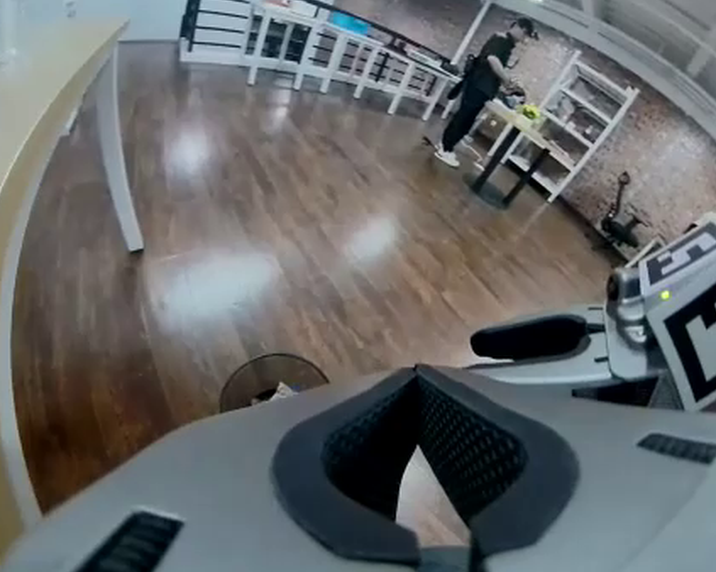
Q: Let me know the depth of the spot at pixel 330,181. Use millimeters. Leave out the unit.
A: 1457
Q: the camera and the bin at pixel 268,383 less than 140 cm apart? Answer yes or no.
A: Yes.
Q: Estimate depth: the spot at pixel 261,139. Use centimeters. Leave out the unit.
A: 149
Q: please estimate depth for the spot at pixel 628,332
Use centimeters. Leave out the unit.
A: 10
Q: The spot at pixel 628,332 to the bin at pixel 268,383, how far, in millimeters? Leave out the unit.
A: 847
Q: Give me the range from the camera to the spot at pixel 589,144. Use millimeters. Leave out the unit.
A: 2164
